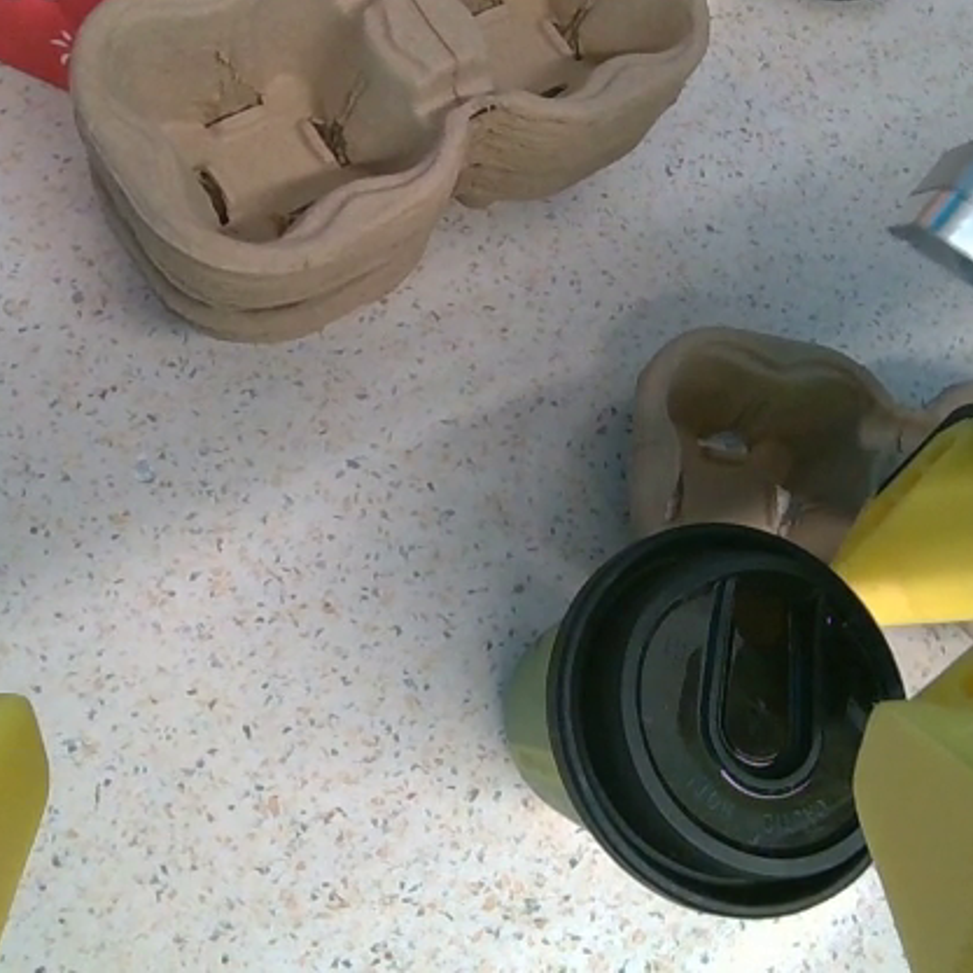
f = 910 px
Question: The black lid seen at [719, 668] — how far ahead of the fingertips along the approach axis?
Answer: 8.8 centimetres

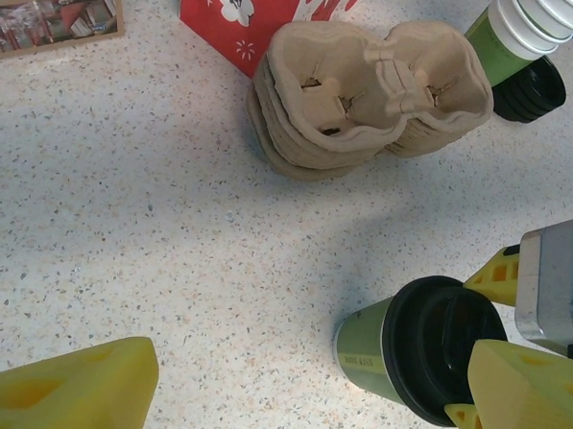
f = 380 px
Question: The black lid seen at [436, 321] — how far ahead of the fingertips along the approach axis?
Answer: 9.5 centimetres

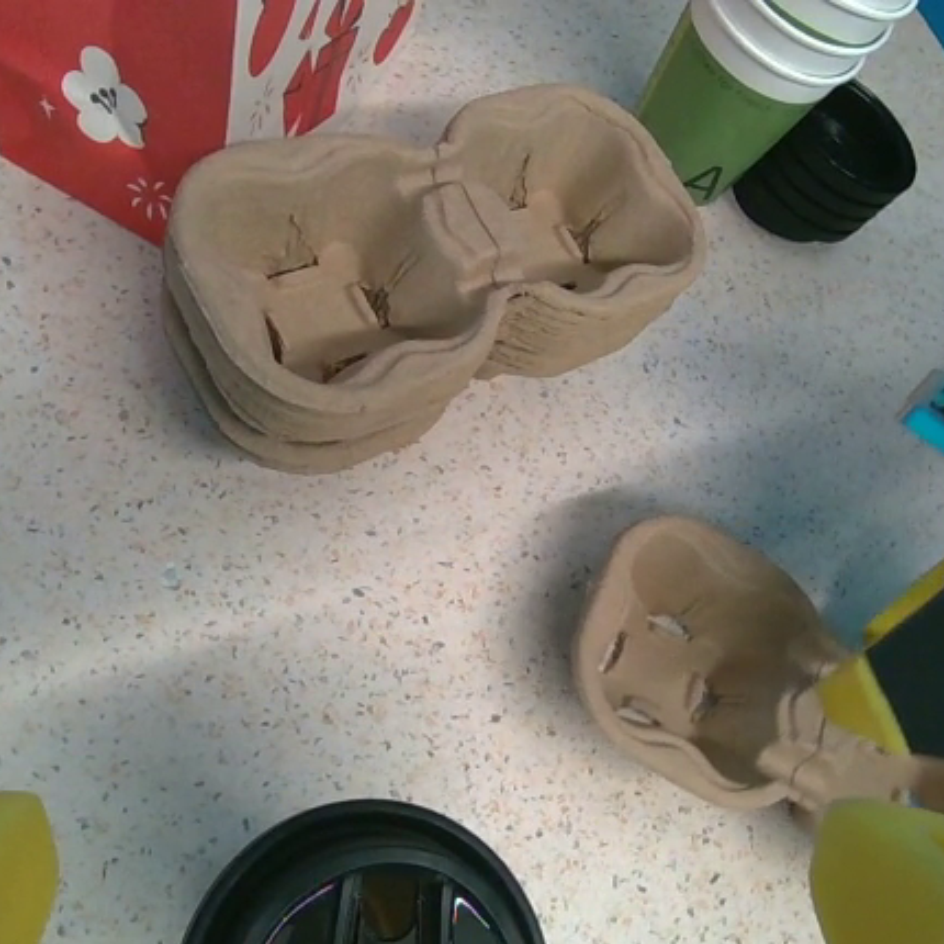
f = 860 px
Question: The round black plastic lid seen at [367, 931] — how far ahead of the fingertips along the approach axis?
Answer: 6.1 centimetres

